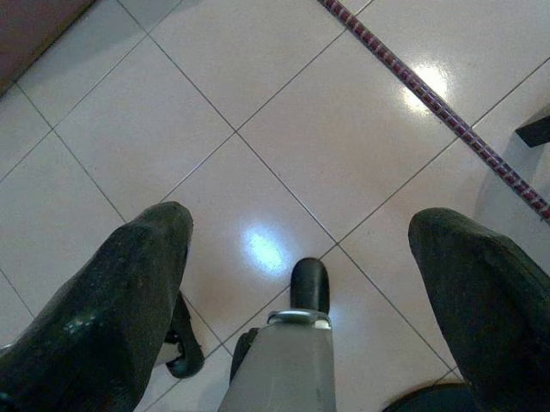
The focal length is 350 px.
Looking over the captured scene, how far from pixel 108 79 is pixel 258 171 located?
0.401m

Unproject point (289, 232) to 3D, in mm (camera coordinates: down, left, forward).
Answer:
(58, -25, 664)

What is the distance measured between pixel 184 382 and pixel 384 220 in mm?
497

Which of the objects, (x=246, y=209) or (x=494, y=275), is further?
(x=246, y=209)

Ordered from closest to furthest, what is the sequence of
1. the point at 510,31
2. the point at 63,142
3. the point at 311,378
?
the point at 311,378
the point at 510,31
the point at 63,142

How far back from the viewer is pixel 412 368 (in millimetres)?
610

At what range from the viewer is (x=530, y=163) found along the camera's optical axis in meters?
0.603

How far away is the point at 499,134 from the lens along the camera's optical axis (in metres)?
0.614

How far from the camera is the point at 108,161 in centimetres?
74.0

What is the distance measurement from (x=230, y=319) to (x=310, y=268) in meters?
0.189

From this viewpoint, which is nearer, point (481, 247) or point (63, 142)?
point (481, 247)

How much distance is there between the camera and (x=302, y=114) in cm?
67.5

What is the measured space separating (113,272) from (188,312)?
0.659 meters

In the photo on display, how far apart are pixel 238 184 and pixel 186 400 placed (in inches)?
17.06

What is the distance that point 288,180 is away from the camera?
670 millimetres

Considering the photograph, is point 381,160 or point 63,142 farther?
point 63,142

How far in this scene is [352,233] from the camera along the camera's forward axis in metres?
0.644

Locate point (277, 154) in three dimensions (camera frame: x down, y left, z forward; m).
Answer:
(-0.094, -0.002, 0.678)

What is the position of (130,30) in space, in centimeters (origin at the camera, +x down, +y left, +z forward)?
(-37.7, 32.0, 75.5)

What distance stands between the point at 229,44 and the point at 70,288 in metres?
0.736

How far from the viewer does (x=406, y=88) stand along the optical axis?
0.642m

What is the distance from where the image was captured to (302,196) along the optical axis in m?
0.664

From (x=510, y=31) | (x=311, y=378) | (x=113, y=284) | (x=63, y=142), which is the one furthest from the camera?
(x=63, y=142)
